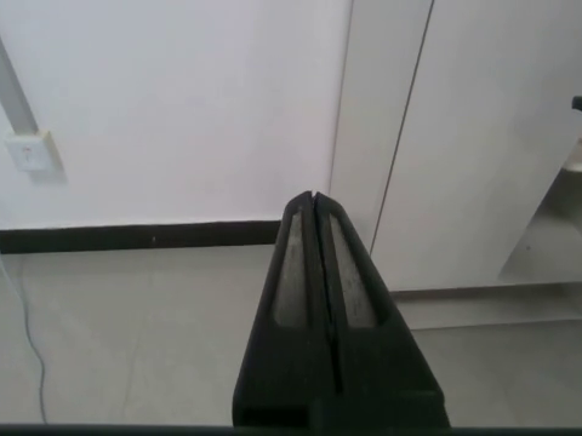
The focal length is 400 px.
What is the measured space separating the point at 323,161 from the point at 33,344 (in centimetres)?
58.6

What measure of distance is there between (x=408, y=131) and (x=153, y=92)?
0.394 meters

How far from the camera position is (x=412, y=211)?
0.503 m

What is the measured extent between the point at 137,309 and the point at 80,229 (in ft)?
0.624

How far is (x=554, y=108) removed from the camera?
1.426ft

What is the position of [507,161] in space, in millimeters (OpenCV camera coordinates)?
(256, -67, 474)

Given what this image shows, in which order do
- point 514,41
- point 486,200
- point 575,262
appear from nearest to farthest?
point 514,41 → point 486,200 → point 575,262

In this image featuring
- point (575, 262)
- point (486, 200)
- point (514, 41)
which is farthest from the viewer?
point (575, 262)

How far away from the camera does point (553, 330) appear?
742mm

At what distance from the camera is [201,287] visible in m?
0.737

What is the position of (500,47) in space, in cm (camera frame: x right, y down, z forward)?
(19.8, -16.2, 37.8)

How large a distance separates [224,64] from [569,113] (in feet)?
1.473

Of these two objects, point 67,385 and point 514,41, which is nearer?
point 514,41

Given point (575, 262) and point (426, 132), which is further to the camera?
point (575, 262)

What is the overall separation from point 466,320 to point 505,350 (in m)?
0.079

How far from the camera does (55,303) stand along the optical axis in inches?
27.30

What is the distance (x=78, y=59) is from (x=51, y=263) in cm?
40.1

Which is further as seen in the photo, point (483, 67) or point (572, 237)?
point (572, 237)

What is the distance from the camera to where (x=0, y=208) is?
69.0 cm

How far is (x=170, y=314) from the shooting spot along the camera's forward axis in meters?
0.697

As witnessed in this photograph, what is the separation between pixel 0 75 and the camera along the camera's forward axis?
544mm

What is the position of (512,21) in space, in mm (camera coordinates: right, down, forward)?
(201, -180, 363)

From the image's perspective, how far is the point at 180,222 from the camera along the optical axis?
758 mm
